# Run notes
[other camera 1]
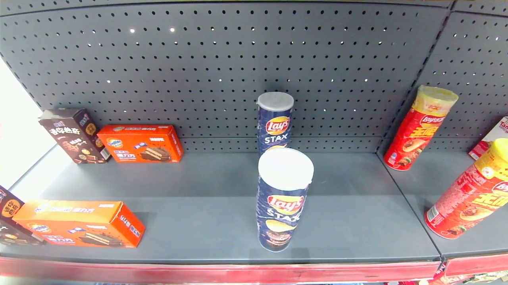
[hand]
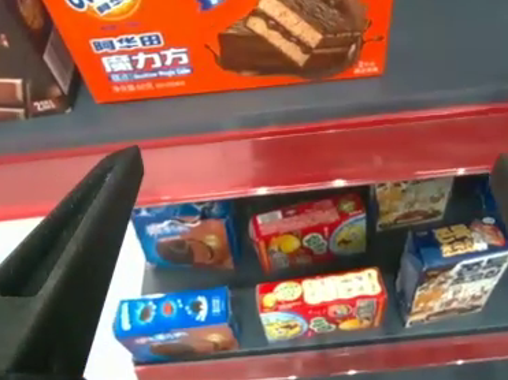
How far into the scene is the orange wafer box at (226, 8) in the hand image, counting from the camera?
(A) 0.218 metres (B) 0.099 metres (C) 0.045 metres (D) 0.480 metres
(A) 0.218 metres
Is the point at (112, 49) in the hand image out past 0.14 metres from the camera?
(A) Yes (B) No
(A) Yes
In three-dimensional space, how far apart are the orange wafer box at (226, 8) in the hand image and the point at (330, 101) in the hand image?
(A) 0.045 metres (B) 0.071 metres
(B) 0.071 metres
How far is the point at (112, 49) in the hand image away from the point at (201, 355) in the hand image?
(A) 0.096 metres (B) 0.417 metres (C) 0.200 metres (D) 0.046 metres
(B) 0.417 metres
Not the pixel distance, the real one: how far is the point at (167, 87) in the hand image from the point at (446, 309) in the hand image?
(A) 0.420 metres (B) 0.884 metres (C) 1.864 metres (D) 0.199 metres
(A) 0.420 metres
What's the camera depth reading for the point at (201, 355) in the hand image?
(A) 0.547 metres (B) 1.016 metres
(A) 0.547 metres
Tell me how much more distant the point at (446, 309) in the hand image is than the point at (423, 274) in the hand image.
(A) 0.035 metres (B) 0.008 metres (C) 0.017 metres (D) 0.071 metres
(D) 0.071 metres
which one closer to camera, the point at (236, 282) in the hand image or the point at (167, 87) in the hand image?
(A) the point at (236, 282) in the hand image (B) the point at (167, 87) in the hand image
(B) the point at (167, 87) in the hand image
